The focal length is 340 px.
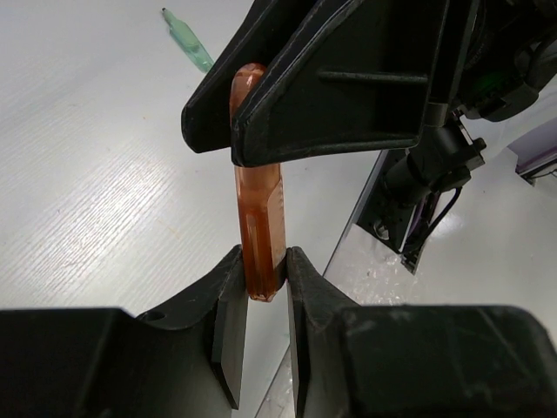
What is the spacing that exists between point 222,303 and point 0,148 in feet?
1.22

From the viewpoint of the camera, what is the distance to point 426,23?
11.2 centimetres

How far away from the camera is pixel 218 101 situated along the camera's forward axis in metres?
0.10

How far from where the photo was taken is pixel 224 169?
16.66 inches

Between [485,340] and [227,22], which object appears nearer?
[485,340]

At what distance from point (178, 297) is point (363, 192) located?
1.454 ft

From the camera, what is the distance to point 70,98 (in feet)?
1.25

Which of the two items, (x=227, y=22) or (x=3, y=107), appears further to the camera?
(x=227, y=22)

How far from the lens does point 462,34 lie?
11.7 cm

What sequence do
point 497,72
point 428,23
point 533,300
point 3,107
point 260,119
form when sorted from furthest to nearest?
point 533,300 → point 3,107 → point 497,72 → point 428,23 → point 260,119

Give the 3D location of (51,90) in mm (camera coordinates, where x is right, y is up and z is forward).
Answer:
(-257, 139, 378)

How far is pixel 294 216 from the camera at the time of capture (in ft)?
1.43

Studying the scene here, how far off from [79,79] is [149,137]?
10.5cm

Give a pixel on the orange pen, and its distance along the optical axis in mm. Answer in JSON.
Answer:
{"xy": [259, 218], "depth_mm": 116}

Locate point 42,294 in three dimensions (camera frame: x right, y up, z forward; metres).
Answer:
(-0.211, -0.072, 0.298)

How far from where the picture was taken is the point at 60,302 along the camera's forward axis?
0.988ft

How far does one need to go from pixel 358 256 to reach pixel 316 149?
1.190ft

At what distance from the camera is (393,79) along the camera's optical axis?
0.374 ft
